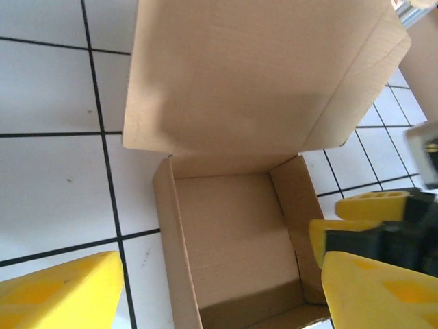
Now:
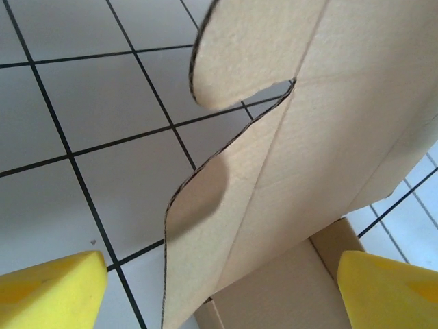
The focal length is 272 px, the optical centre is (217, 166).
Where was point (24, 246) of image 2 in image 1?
[37, 94]
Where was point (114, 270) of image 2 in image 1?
[100, 136]
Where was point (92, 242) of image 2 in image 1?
[88, 111]
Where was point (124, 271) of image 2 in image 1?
[107, 140]
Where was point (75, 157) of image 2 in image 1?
[93, 52]
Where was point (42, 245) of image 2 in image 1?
[50, 98]
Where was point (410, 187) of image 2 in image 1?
[378, 179]
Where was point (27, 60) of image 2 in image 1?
out of view
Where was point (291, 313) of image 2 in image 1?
[238, 225]
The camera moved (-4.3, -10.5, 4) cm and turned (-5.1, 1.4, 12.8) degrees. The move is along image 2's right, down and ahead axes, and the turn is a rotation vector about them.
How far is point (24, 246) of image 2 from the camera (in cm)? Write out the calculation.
In image 1: (37, 94)
Lens distortion: small
Corrected for the turn = (37, 94) rotated by (5.1, -1.4, -12.8) degrees = (9, 111)
Parallax in y = 111 - 246 = -135 px
Pixels from centre = 111 - 166 = -55 px
Depth = (focal length * move down - pixels from centre * move ahead) / parallax = (272 * (-10.5) - (-55) * 4) / (-135) = (-2856 - (-220)) / (-135) = -2636 / (-135) = 19.5 cm
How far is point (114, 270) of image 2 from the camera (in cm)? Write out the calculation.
In image 1: (100, 136)
Lens distortion: small
Corrected for the turn = (100, 136) rotated by (5.1, -1.4, -12.8) degrees = (84, 139)
Parallax in y = 139 - 270 = -131 px
Pixels from centre = 139 - 166 = -27 px
Depth = (focal length * move down - pixels from centre * move ahead) / parallax = (272 * (-10.5) - (-27) * 4) / (-131) = (-2856 - (-108)) / (-131) = -2748 / (-131) = 21.0 cm
